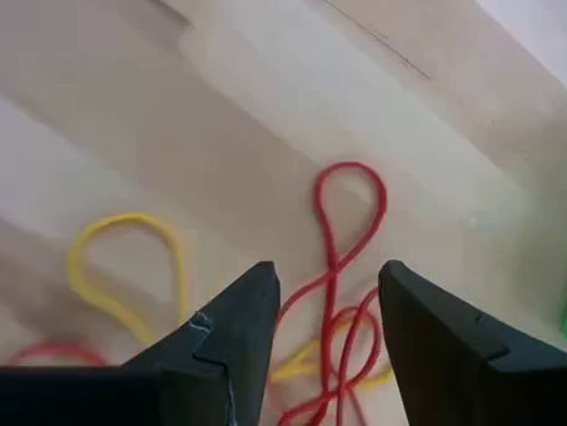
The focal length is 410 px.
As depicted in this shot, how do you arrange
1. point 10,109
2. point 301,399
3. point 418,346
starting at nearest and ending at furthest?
point 418,346
point 10,109
point 301,399

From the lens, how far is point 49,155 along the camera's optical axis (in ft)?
0.46

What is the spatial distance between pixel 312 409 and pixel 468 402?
0.11 metres

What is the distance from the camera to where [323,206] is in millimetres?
154

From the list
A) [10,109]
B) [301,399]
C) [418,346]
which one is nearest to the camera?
[418,346]

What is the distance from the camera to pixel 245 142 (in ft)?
0.48

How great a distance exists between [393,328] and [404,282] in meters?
0.01

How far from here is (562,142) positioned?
0.538 feet

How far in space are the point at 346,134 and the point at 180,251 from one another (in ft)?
0.24

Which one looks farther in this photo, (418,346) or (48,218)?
(48,218)

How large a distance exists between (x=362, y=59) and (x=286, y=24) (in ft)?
0.10

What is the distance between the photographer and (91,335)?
0.482 feet

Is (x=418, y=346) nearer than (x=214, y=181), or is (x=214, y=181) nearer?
(x=418, y=346)

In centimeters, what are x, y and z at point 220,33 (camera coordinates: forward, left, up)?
(14.3, 2.2, 6.3)

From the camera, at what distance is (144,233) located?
0.15m

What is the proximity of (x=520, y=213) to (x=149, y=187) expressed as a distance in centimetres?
14.6

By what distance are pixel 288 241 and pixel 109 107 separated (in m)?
0.08

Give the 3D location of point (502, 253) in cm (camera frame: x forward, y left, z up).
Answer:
(16.5, -9.1, -1.7)

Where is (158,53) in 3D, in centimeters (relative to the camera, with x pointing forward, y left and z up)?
(14.1, 4.3, 5.5)

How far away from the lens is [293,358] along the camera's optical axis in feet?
0.52

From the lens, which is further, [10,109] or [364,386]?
[364,386]

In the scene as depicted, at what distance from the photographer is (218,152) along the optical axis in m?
0.15

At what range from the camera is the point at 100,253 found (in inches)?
5.70
